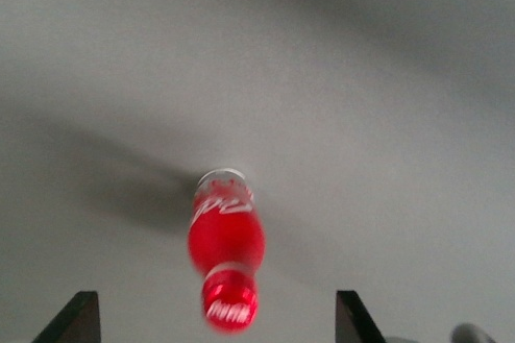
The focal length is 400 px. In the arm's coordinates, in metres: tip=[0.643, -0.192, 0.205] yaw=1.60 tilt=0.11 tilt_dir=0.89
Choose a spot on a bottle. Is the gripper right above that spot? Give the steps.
Bottle: pixel (225, 240)
Where the gripper would land: (210, 215)
Error right in the picture ≈ 0.009 m
Error up in the picture ≈ -0.006 m
Picture right, in the arm's axes = (cos(yaw), sin(yaw)) = (cos(1.60), sin(1.60)) = (-0.029, 1.000)
Picture up, in the arm's axes = (-sin(yaw), cos(yaw)) = (-1.000, -0.029)
Move = error right × picture right + error up × picture up = 0.009 × (-0.029, 1.000) + (-0.006) × (-1.000, -0.029) = (0.006, 0.009) m
Goal = tip + move = (0.643, -0.192) + (0.006, 0.009) = (0.649, -0.183) m
Length of the move = √(0.006² + 0.009²) = 0.011 m
Lined up (within 0.02 m)? 0.011 < 0.02, so yes
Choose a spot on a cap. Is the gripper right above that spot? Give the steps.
Cap: pixel (229, 289)
Where the gripper would land: (210, 215)
Error right in the picture ≈ 0.008 m
Error up in the picture ≈ -0.012 m
Picture right, in the arm's axes = (cos(yaw), sin(yaw)) = (cos(1.60), sin(1.60)) = (-0.029, 1.000)
Picture up, in the arm's axes = (-sin(yaw), cos(yaw)) = (-1.000, -0.029)
Move = error right × picture right + error up × picture up = 0.008 × (-0.029, 1.000) + (-0.012) × (-1.000, -0.029) = (0.012, 0.008) m
Goal = tip + move = (0.643, -0.192) + (0.012, 0.008) = (0.655, -0.184) m
Length of the move = √(0.012² + 0.008²) = 0.014 m
Lined up (within 0.02 m)? 0.014 < 0.02, so yes
